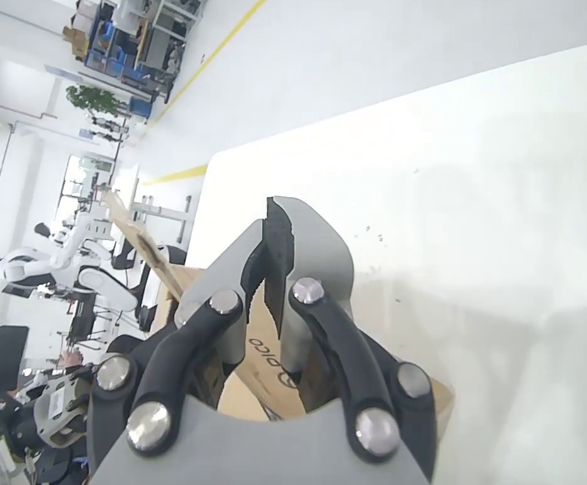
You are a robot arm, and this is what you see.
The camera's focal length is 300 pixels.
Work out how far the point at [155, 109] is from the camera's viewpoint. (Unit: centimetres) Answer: 522.0
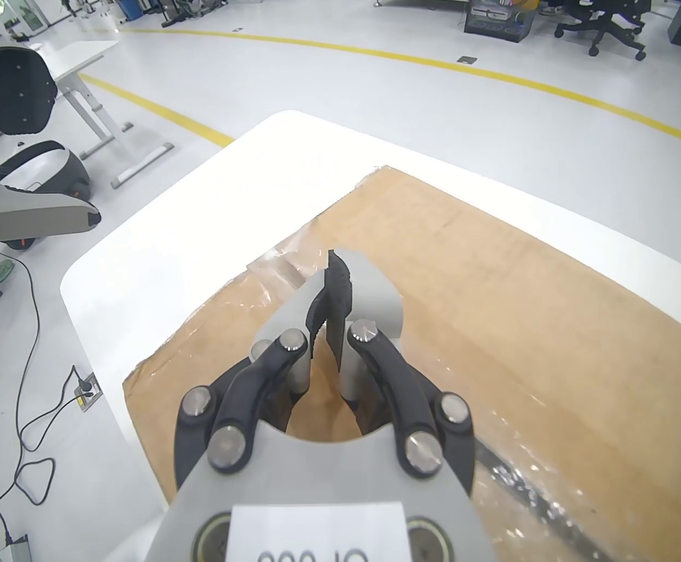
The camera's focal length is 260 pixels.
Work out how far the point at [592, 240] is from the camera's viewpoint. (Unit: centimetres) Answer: 33.0
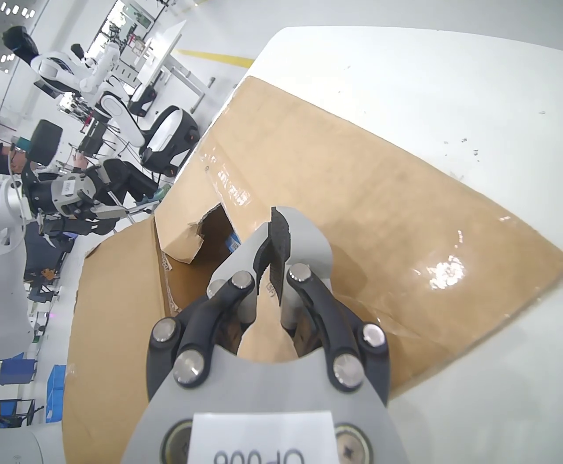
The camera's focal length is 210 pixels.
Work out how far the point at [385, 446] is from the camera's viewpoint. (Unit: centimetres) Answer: 4.3
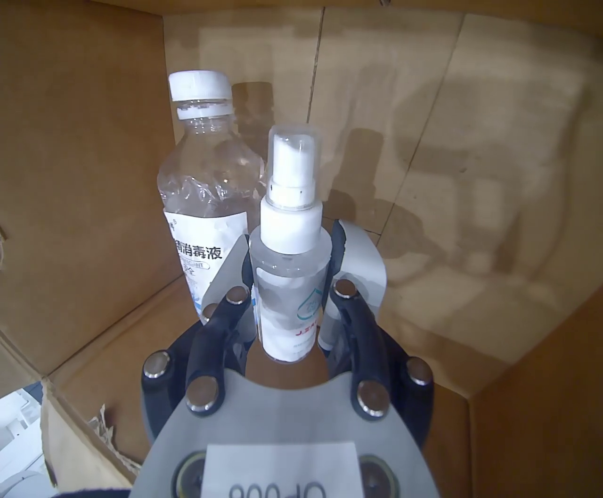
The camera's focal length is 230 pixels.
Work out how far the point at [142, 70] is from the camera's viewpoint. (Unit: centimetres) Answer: 14.3
